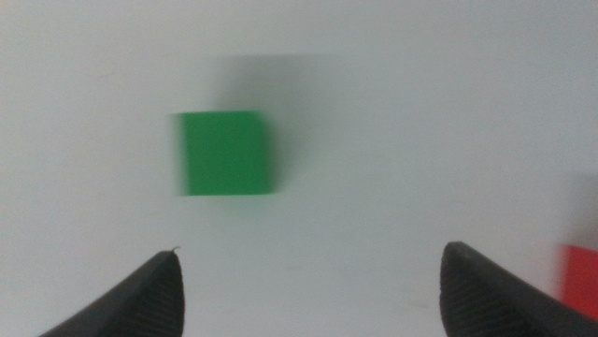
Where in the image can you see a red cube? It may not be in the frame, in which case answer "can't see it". x=578, y=280
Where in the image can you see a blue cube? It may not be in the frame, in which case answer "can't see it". can't see it
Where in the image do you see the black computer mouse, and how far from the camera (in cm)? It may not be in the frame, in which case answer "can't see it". can't see it
